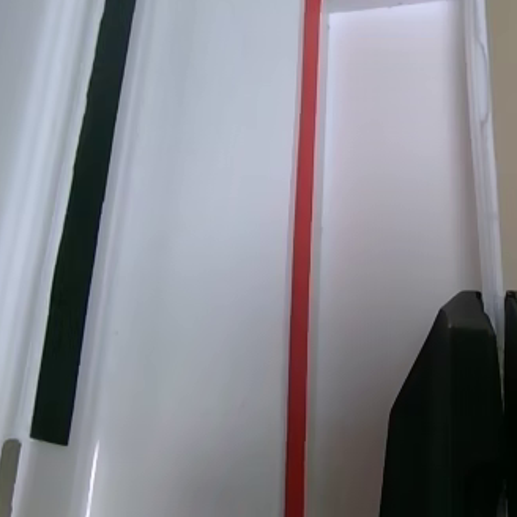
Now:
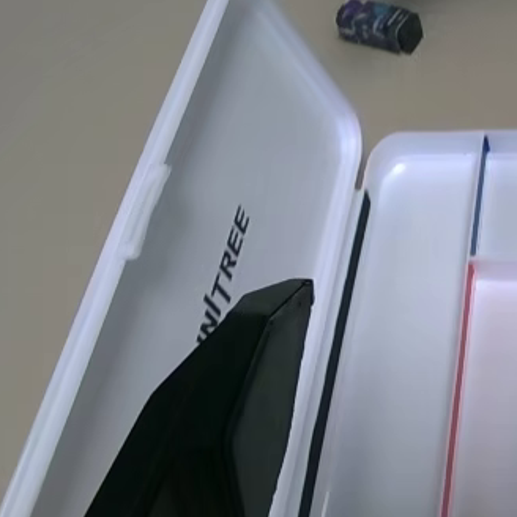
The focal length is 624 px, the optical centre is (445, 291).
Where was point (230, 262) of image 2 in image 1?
out of view
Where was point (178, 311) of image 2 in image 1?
out of view
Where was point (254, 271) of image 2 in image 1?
out of view
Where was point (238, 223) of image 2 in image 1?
out of view
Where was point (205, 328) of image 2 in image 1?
out of view
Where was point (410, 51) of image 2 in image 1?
out of view
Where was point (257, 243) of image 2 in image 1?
out of view
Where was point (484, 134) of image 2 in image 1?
out of view
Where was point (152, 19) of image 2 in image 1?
out of view
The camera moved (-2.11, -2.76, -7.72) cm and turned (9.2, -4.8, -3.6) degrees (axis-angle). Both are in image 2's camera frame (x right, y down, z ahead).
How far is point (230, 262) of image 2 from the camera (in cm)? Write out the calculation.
In image 1: out of view, so can't triangulate
Depth by eye ≈ 19.8 cm
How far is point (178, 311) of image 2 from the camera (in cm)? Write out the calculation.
In image 1: out of view, so can't triangulate
Depth by eye ≈ 17.6 cm
